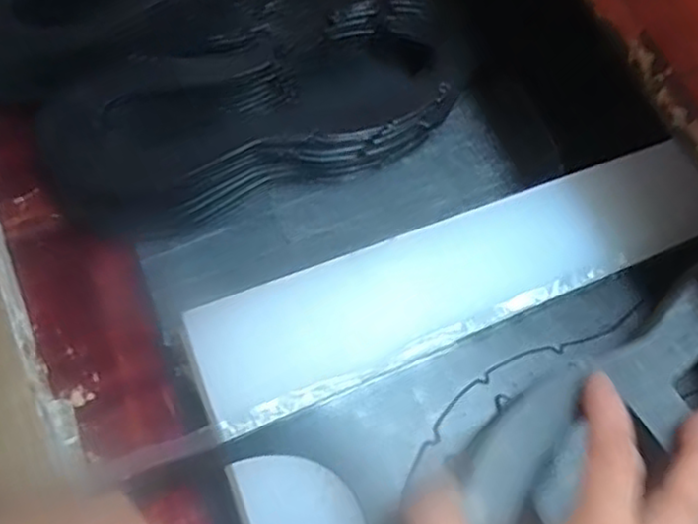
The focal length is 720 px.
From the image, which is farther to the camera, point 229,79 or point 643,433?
point 229,79

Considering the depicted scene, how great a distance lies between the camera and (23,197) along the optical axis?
1.284ft

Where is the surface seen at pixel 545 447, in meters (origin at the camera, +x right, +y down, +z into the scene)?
(0.076, 0.072, 0.279)

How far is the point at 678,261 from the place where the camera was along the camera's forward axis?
0.343 meters

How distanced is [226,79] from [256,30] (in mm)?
42

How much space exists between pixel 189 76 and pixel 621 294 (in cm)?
24.2

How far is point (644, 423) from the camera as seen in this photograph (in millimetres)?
288

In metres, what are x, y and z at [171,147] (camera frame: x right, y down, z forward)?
(-0.089, -0.058, 0.359)

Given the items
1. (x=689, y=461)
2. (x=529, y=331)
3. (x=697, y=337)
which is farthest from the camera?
(x=529, y=331)

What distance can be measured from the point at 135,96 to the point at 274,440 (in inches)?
7.43

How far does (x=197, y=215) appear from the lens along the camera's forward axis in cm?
37.4

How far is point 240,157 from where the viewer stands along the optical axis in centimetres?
36.3

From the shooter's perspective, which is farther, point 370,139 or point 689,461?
point 370,139

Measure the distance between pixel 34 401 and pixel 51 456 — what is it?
0.027 meters

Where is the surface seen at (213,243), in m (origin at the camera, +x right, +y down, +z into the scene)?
(-0.072, -0.010, 0.382)

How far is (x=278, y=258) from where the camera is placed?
0.385m

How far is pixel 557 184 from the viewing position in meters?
0.361

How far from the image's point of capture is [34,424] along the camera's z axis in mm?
338

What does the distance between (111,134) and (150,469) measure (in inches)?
6.66

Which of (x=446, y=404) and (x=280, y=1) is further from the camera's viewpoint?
(x=280, y=1)

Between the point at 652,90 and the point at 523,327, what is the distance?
0.117 meters

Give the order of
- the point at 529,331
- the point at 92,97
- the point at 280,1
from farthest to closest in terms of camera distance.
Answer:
the point at 280,1 → the point at 92,97 → the point at 529,331

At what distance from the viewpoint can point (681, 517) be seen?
249 millimetres
